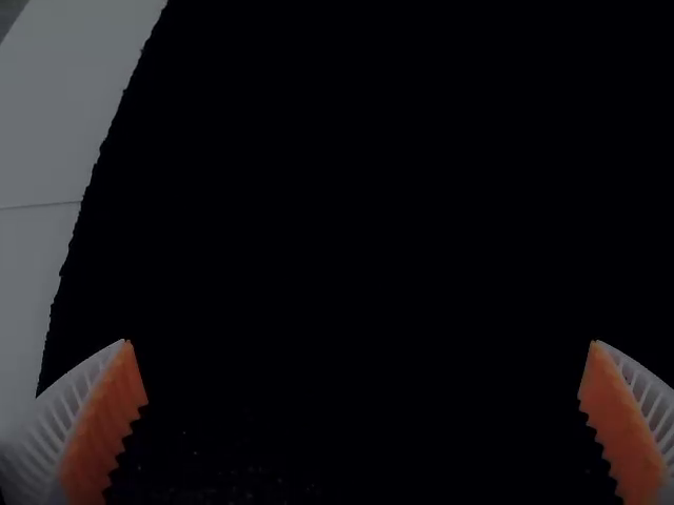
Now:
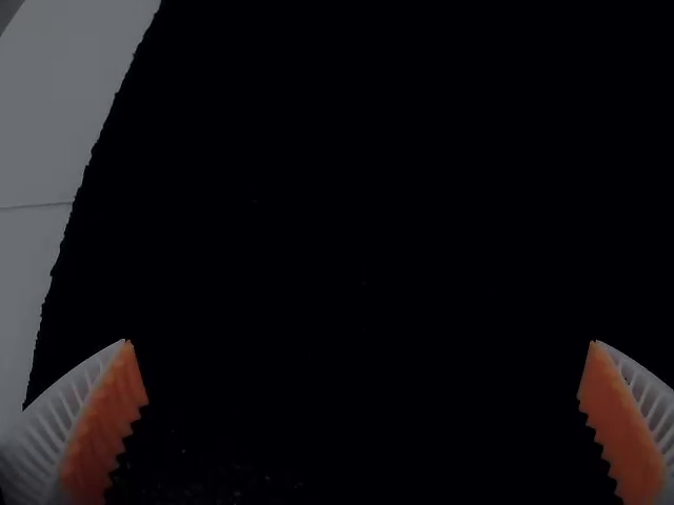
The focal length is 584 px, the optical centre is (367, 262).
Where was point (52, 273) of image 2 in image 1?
[61, 272]
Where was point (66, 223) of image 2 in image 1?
[75, 222]
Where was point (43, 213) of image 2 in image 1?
[51, 212]
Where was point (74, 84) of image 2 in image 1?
[81, 82]
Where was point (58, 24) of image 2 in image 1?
[65, 22]
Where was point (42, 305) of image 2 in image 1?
[51, 305]
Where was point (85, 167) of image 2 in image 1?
[94, 165]
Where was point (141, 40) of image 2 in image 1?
[149, 36]
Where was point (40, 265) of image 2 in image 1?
[49, 265]
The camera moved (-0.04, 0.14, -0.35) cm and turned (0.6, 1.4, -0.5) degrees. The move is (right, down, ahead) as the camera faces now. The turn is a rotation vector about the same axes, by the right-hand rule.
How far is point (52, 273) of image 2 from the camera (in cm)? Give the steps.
In image 1: (61, 272)
Lens distortion: too large to triangulate
Depth ≈ 25.0 cm
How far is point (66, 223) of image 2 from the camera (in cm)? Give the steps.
In image 1: (75, 222)
Lens distortion: too large to triangulate
Depth ≈ 26.3 cm
